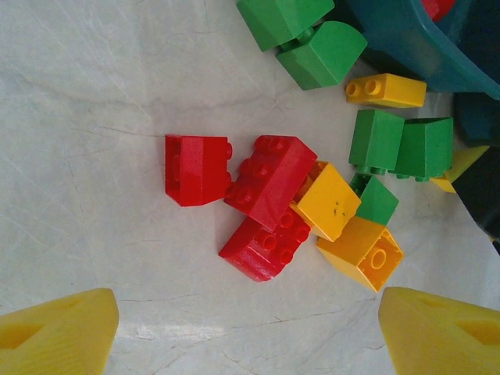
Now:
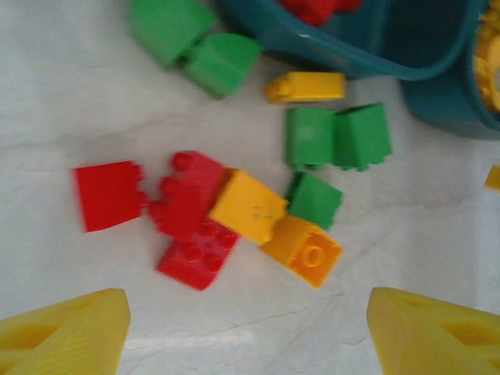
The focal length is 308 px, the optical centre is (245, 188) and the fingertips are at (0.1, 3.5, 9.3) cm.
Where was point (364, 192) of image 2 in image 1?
[408, 202]
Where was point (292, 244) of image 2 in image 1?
[362, 244]
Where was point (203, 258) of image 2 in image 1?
[274, 248]
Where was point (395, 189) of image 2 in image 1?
[433, 203]
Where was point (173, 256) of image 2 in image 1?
[249, 243]
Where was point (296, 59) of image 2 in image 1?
[383, 61]
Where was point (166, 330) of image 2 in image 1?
[218, 319]
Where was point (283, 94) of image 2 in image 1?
[373, 94]
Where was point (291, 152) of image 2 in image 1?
[364, 153]
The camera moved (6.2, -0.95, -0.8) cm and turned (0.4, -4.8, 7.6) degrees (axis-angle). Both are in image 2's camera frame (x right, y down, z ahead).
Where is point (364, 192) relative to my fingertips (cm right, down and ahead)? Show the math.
In image 1: (408, 202)
Lens distortion: small
With the camera's turn undone = (408, 202) rotated by (-0.4, 4.8, -7.6) degrees = (443, 180)
Parallax in x = 443 − 364 = 79 px
Pixels from centre = 443 − 245 = 198 px
Depth = (focal length × move right − pixels from centre × move ahead) ÷ parallax = (308 × 6.2 − 198 × (-0.8)) ÷ 79 = (1909.6 − (-158.4)) ÷ 79 = 2068 ÷ 79 = 26.2 cm
Right of the camera = (x − centre x) × depth ÷ focal length = (364 − 245) × 26.2 ÷ 308 = 10.1 cm
Down from the camera = (y − centre y) × depth ÷ focal length = (192 − 188) × 26.2 ÷ 308 = 0.3 cm
Offset = (right, down, depth) − fingertips = (10.1, 0.3, 26.2) − (0.1, 3.5, 9.3) = (10.0, -3.2, 16.9) cm
Would closing now pinch that exact spot? no
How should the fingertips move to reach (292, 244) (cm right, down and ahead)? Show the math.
In image 1: (362, 244)
Lens distortion: small
With the camera's turn undone = (362, 244) rotated by (-0.4, 4.8, -7.6) degrees = (400, 230)
Parallax in x = 400 − 292 = 108 px
Pixels from centre = 400 − 245 = 155 px
Depth = (focal length × move right − pixels from centre × move ahead) ÷ parallax = (308 × 6.2 − 155 × (-0.8)) ÷ 108 = (1909.6 − (-124)) ÷ 108 = 2033.6 ÷ 108 = 18.8 cm
Right of the camera = (x − centre x) × depth ÷ focal length = (292 − 245) × 18.8 ÷ 308 = 2.9 cm
Down from the camera = (y − centre y) × depth ÷ focal length = (244 − 188) × 18.8 ÷ 308 = 3.4 cm
Offset = (right, down, depth) − fingertips = (2.9, 3.4, 18.8) − (0.1, 3.5, 9.3) = (2.8, -0.1, 9.5) cm
Would closing now pinch that exact spot? no
